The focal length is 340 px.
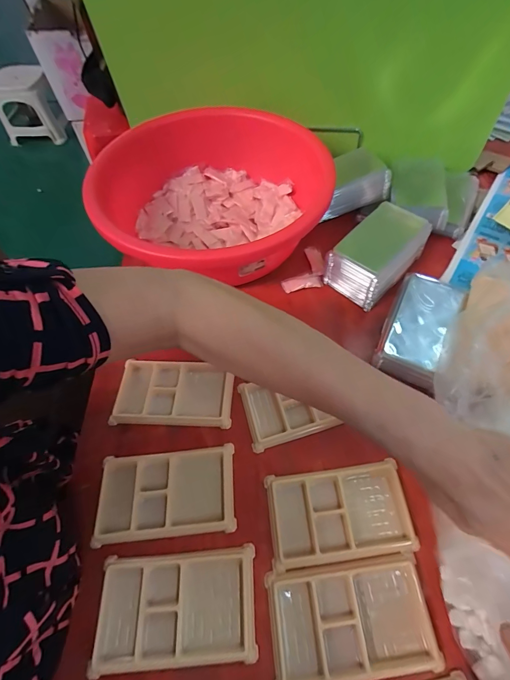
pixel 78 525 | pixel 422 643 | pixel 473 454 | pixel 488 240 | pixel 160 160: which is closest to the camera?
pixel 473 454

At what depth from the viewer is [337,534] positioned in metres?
0.348

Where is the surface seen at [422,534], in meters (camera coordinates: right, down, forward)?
(0.164, 0.188, 0.343)

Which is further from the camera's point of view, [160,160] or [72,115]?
[72,115]

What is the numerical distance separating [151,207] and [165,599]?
1.650 ft

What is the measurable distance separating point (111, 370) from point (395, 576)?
37.9 cm

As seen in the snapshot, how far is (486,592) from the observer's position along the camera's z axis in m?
0.288

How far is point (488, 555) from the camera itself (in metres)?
0.302

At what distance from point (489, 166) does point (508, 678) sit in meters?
0.668

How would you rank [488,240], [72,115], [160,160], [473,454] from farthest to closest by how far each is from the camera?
[72,115] → [160,160] → [488,240] → [473,454]

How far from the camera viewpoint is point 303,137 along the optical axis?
0.498 meters

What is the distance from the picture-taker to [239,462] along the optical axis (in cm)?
38.6

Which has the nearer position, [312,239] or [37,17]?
[312,239]

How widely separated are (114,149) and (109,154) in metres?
0.013

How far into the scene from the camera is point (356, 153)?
519mm

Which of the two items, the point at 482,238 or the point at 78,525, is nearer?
the point at 78,525

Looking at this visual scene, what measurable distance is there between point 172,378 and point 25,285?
257 mm

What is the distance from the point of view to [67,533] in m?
0.367

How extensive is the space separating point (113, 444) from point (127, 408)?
0.041m

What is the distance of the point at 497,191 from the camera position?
0.528m

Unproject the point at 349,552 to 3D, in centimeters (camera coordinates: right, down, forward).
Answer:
(8.9, 19.6, 33.4)

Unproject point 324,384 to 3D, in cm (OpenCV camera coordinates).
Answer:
(4.8, 3.0, 23.7)

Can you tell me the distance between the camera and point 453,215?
49.9 cm
